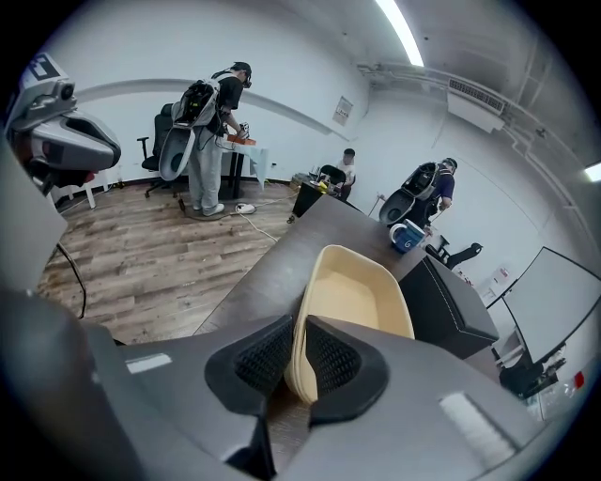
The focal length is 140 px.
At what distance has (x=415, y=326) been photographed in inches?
5.88

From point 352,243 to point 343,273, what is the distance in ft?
0.556

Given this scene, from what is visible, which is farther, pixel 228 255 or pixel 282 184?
pixel 282 184

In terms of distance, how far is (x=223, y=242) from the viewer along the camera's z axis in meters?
1.221

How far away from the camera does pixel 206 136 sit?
90.9 centimetres

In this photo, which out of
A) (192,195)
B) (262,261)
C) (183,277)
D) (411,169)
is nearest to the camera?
(262,261)

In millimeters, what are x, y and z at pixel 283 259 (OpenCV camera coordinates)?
(-26, 27, 214)

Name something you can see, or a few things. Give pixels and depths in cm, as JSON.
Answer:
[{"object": "container", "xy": [353, 291], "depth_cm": 16.7}]

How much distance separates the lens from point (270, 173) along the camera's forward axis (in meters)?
2.716

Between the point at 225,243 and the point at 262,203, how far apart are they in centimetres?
104.0

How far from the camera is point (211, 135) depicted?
0.921m

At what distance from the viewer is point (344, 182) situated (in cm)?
227.0

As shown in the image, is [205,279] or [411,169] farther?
[411,169]

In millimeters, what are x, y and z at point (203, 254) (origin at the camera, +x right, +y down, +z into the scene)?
(-805, 101, 1045)

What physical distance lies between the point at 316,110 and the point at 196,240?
2.988m

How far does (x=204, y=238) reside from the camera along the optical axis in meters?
1.172

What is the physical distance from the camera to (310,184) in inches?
74.00

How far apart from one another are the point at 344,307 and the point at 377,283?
5.5 cm
